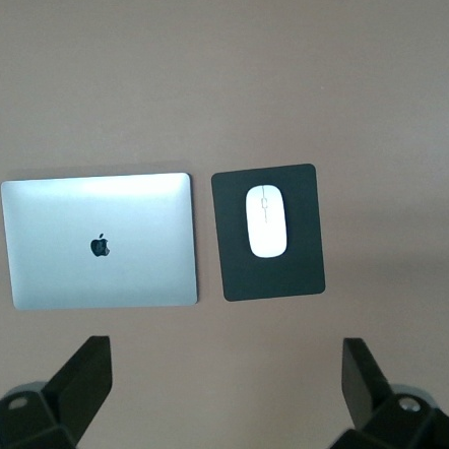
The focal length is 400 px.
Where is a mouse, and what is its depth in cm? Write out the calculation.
Location: (264, 202)
Endpoints: (262, 184), (270, 257)
Size in pixels = √((270 - 262)² + (257 - 184)²) = 73 px
Actual size ≈ 11.4 cm
Distance = focal length · actual size / size in pixels = 400 · 11.4 / 73 = 62.5 cm
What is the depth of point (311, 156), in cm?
61.5
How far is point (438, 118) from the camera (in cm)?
60.5
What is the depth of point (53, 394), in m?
0.114
